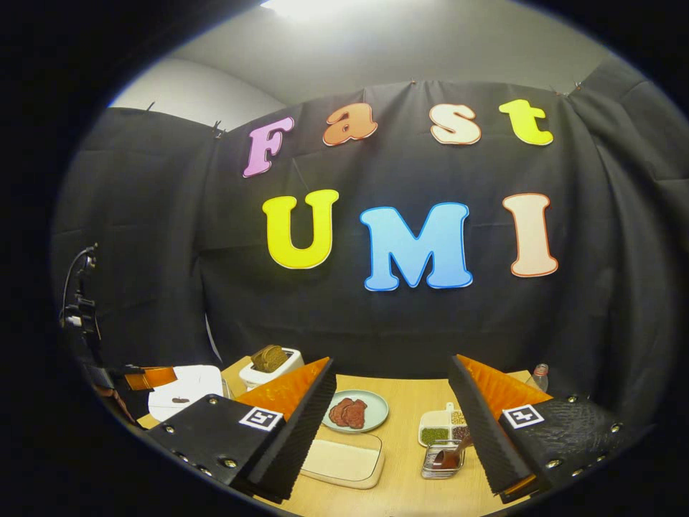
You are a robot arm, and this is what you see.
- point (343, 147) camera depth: 788 millimeters.
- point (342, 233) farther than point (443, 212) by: 124 millimeters.
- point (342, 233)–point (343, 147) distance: 383 millimeters.
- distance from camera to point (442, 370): 647 millimeters.
